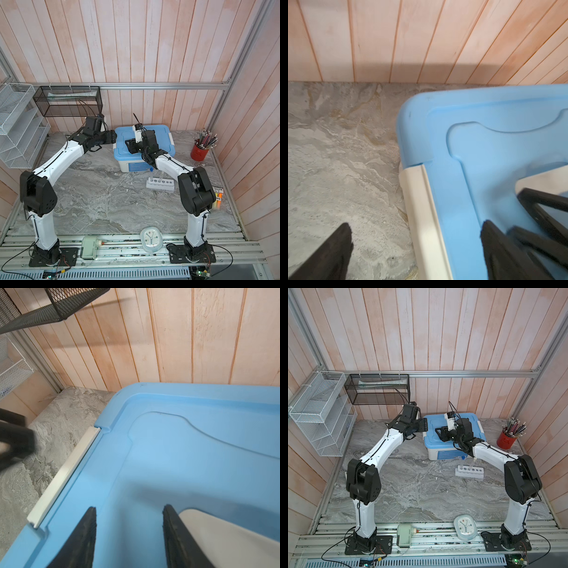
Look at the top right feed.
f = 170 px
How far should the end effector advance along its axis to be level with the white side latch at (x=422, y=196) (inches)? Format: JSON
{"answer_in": 1.8}

